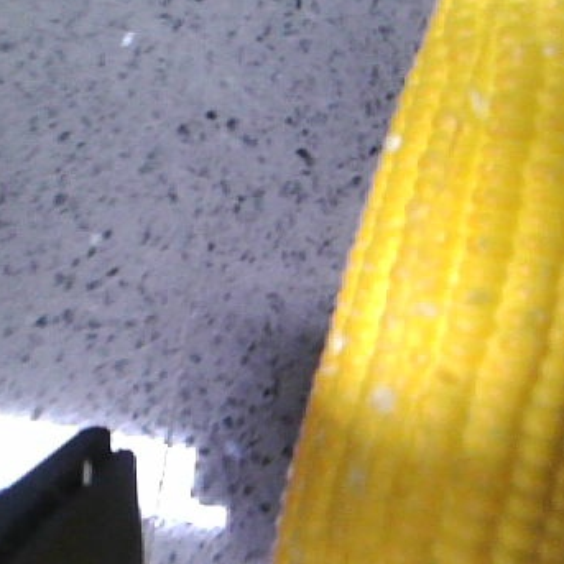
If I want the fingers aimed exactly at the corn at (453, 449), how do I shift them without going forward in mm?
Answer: Right: 9 mm, then up: 0 mm
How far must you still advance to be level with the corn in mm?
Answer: 7 mm
